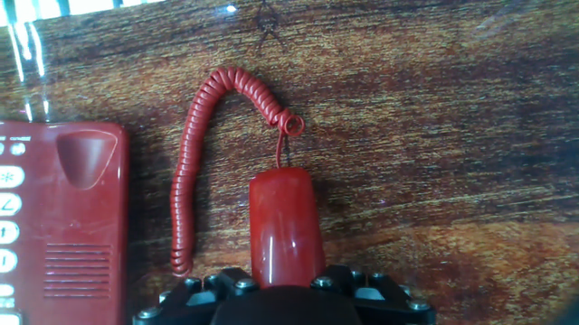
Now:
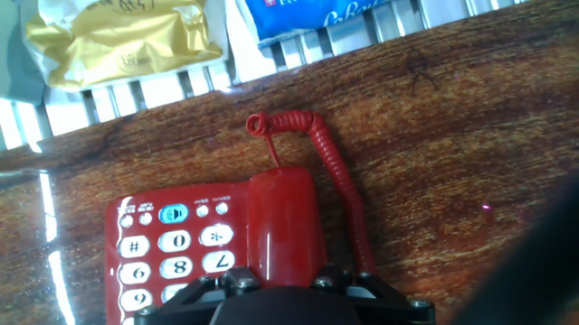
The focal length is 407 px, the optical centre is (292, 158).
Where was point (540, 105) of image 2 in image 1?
[396, 84]
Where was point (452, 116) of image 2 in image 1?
[297, 84]
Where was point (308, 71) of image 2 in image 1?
[146, 12]
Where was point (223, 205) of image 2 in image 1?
[21, 146]
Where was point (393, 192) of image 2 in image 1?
[224, 157]
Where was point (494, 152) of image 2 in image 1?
[337, 128]
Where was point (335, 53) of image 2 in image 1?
out of view
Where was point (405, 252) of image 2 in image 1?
[228, 221]
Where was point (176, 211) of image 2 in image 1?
out of view
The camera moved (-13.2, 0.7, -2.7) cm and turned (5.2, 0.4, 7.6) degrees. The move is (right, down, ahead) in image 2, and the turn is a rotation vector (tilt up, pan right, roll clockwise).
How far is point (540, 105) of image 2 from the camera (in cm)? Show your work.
Same point in image 1: (396, 84)
Lens distortion: small
With the camera's turn undone = (396, 84) rotated by (-5.2, -0.4, -7.6) degrees = (383, 109)
Shift in x = 383 − 540 = -157 px
Pixels from centre = 383 − 292 = 91 px
Depth = (focal length × move right − pixels from centre × move ahead) ÷ shift = (407 × (-13.2) − 91 × (-2.7)) ÷ (-157) = (-5372.4 − (-245.7)) ÷ (-157) = -5126.7 ÷ (-157) = 32.7 cm
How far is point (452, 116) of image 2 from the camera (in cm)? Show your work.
Same point in image 1: (297, 84)
Lens distortion: small
With the camera's turn undone = (297, 84) rotated by (-5.2, -0.4, -7.6) degrees = (287, 122)
Shift in x = 287 − 452 = -165 px
Pixels from centre = 287 − 292 = -5 px
Depth = (focal length × move right − pixels from centre × move ahead) ÷ shift = (407 × (-13.2) − (-5) × (-2.7)) ÷ (-165) = (-5372.4 − 13.5) ÷ (-165) = -5385.9 ÷ (-165) = 32.6 cm
